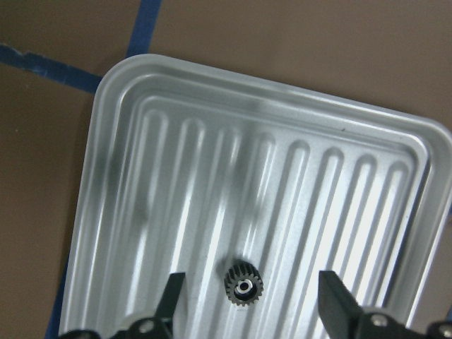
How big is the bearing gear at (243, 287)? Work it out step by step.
True span ≈ 2.2 cm
Opposite edges: (235, 265), (250, 303)
Apparent span = √((250 - 235)² + (303 - 265)²) = 41 px
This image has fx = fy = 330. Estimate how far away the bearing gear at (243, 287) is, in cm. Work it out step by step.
Depth = focal length × true span / apparent span = 330 × 2.2 / 41 = 17.7 cm
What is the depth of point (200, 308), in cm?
19.3
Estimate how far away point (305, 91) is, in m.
0.170
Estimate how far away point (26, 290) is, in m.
0.185
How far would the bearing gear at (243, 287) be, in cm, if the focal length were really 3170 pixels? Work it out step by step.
Depth = focal length × true span / apparent span = 3170 × 2.2 / 41 = 170.1 cm
